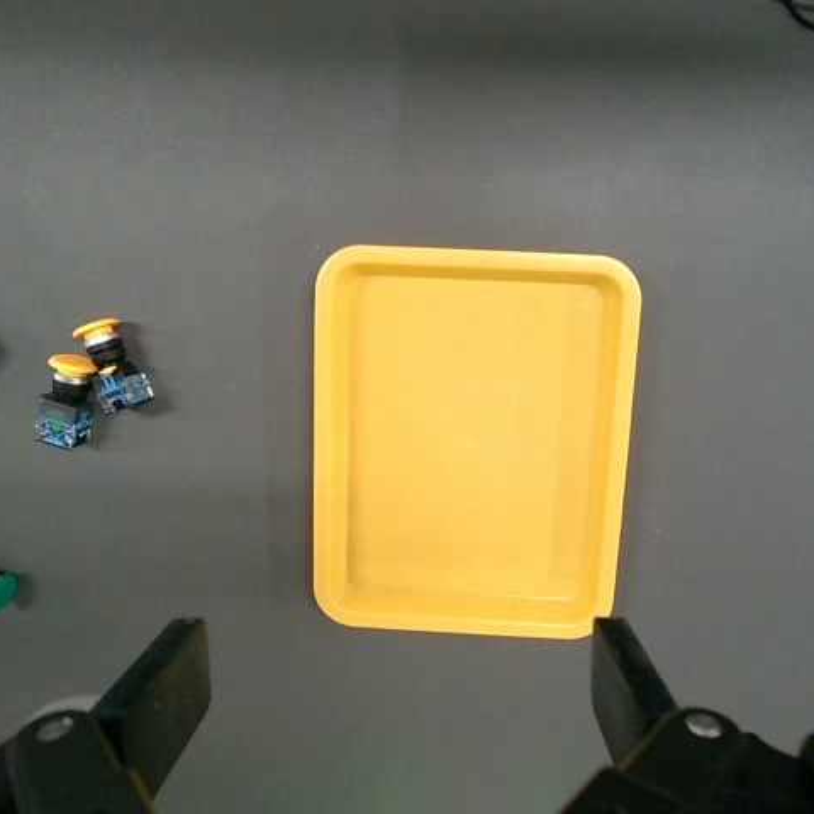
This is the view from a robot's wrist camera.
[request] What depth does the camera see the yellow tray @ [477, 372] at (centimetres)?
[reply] It's about 57.2 cm away.
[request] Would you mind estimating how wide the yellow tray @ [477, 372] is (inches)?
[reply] Somewhere near 10.4 in.
